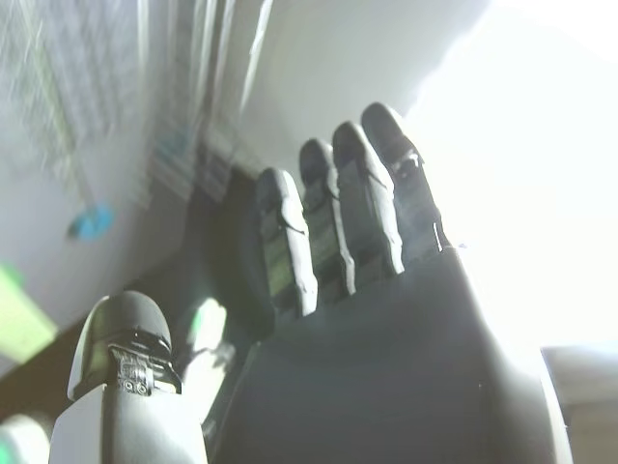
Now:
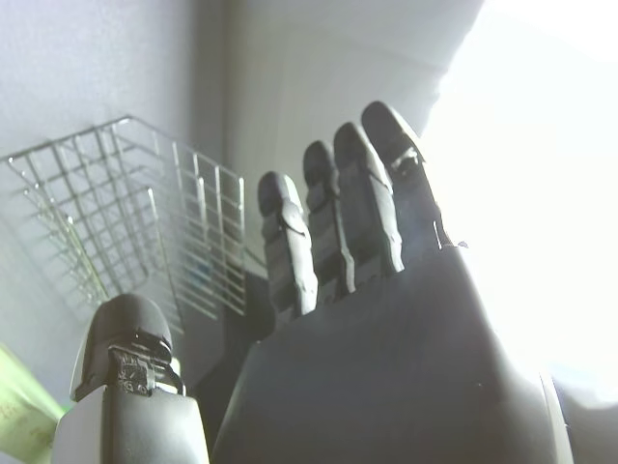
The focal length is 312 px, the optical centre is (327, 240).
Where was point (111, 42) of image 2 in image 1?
out of view
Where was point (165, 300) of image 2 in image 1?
[125, 166]
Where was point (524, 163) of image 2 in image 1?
[564, 92]
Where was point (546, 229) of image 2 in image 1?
[552, 171]
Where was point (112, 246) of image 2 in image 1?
[66, 76]
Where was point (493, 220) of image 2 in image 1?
[507, 150]
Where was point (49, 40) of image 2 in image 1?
out of view
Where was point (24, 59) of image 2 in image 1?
out of view
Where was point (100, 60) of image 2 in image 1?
out of view
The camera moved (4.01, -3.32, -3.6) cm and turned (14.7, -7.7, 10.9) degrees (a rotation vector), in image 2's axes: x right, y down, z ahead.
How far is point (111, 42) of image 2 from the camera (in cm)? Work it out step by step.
In image 1: out of view, so can't triangulate
Depth by eye ≈ 26.7 cm
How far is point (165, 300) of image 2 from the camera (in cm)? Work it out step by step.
In image 1: (125, 166)
Lens distortion: small
Without the rotation = (125, 166) rotated by (-14.7, 7.7, -10.9) degrees = (180, 282)
Shift in y = 282 - 300 = -18 px
Pixels from centre = 282 - 240 = 42 px
Depth = (focal length × move down - pixels from centre × move ahead) / shift = (312 × (-3.32) - 42 × (-3.6)) / (-18) = (-1035.84 - (-151.2)) / (-18) = -884.64 / (-18) = 49.1 cm
